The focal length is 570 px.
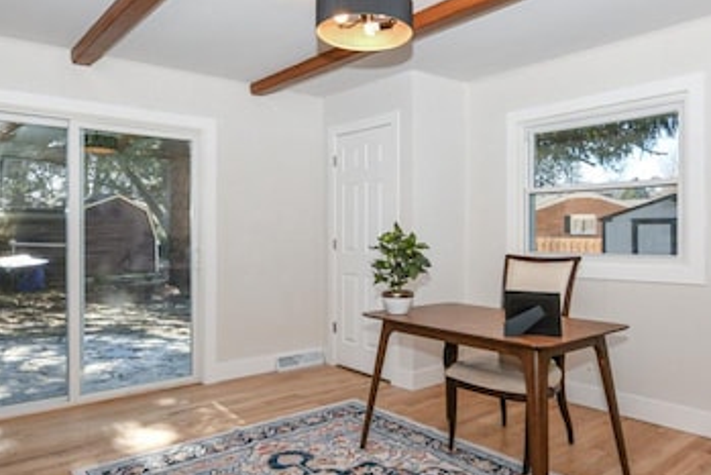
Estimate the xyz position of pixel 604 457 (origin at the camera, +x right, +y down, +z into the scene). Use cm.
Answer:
(127, 111, 276)

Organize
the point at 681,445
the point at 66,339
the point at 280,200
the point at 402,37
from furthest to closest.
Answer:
the point at 280,200 > the point at 66,339 > the point at 681,445 > the point at 402,37

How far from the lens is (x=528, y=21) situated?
3.10m

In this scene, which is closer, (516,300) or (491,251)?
(516,300)

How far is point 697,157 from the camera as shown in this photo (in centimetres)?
301

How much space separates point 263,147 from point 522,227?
2.16m

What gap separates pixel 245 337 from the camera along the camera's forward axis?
4.56m

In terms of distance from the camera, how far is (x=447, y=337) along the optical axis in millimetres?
2462

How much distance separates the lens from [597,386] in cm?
351

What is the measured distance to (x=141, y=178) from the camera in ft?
13.8

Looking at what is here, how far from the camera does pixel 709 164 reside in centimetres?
296

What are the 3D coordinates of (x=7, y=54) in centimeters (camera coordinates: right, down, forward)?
(-211, -112, 369)

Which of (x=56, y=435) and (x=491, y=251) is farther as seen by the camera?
(x=491, y=251)

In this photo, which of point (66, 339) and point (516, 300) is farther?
point (66, 339)

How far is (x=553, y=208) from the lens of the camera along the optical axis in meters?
3.86

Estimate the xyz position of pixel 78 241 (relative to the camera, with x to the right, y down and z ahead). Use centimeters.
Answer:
(-181, 3, 395)

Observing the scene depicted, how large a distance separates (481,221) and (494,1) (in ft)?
6.33

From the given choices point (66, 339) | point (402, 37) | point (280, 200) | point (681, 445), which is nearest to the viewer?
point (402, 37)

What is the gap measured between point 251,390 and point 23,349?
57.8 inches

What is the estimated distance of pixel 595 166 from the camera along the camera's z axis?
11.8 feet

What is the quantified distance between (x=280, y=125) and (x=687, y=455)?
3.67 m

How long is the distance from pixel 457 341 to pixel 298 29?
2.06 metres

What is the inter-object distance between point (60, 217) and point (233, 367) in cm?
161
